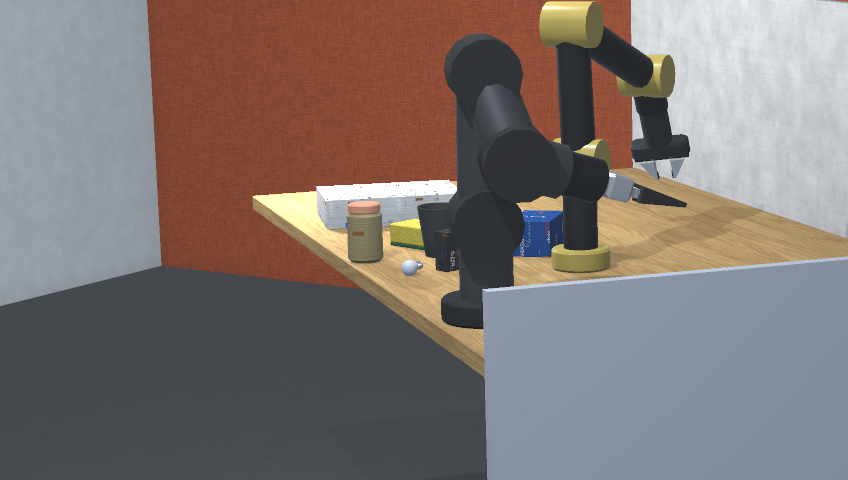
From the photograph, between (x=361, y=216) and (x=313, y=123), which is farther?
(x=313, y=123)

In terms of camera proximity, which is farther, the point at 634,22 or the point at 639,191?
the point at 634,22

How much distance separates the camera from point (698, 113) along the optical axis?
408.8 centimetres

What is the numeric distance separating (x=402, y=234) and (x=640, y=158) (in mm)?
453

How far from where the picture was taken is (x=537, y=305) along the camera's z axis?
2.68m

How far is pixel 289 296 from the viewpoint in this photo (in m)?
6.74

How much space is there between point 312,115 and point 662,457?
13.711 feet

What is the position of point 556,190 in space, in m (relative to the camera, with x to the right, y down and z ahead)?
(0.188, -0.070, 2.840)

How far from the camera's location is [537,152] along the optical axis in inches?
109.59

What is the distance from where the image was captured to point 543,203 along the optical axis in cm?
399.4

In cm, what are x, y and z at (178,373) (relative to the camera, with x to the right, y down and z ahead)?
(-70.2, 38.2, 571.7)

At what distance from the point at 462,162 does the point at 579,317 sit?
0.33m

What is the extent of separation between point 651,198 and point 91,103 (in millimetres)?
4401

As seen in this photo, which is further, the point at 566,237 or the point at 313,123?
the point at 313,123

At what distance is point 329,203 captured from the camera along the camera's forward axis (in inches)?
148.00

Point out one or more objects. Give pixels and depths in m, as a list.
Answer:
- jar (364, 232): 3.406 m
- bulb (411, 267): 3.290 m

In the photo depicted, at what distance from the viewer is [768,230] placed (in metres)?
3.62

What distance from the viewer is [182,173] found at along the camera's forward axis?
722.0 cm
